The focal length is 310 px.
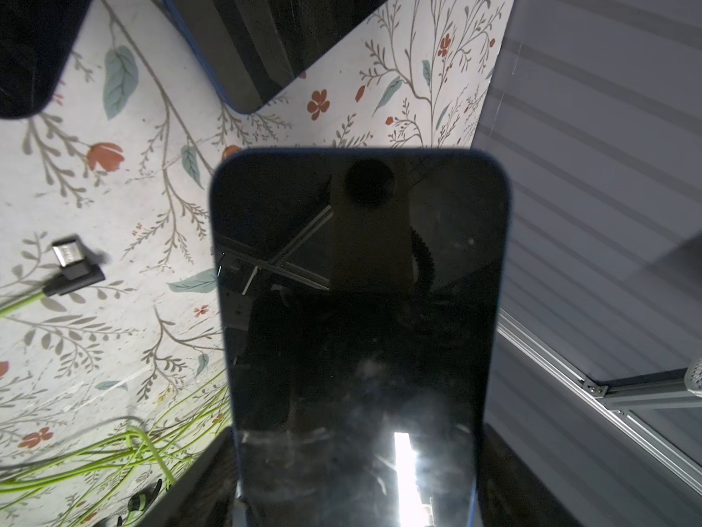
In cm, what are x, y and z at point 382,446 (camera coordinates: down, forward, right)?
(4.6, 8.1, 0.9)

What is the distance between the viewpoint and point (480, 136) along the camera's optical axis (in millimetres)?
468

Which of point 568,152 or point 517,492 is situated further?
point 568,152

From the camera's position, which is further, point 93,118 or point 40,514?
point 40,514

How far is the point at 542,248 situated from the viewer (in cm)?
52.4

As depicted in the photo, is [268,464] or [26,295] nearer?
[268,464]

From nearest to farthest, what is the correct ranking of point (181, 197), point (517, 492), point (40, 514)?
point (517, 492) < point (181, 197) < point (40, 514)

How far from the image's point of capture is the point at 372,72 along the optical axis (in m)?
0.196

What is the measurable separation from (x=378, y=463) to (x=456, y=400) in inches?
1.07

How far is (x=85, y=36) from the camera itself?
9.5 centimetres

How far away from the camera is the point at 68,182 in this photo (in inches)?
4.47

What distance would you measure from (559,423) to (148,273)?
0.824m

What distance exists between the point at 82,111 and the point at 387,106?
0.604 feet

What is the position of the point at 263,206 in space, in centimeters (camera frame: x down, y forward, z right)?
(-1.2, 7.1, -2.0)

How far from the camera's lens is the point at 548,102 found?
1.203 feet

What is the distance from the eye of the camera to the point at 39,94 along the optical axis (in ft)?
0.294

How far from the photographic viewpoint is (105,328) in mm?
161

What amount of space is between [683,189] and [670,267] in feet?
0.366

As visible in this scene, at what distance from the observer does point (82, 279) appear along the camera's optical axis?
0.131m

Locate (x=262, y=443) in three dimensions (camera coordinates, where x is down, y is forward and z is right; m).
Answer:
(0.046, 0.083, -0.024)

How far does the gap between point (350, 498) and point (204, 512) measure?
0.037 m

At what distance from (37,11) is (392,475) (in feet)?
0.492

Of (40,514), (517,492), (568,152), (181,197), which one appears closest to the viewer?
(517,492)
